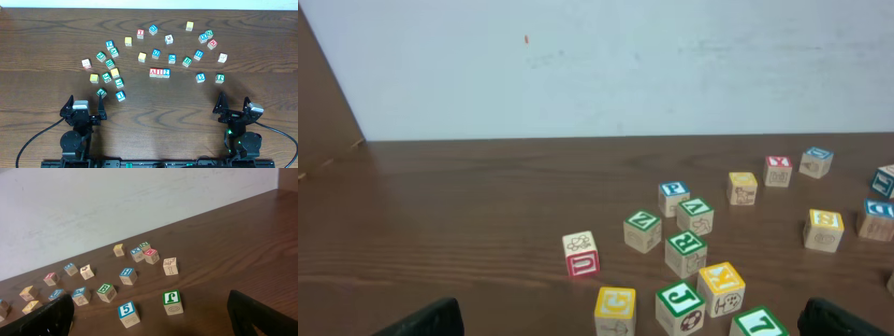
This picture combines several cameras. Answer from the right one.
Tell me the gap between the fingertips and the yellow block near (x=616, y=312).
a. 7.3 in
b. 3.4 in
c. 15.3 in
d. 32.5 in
a.
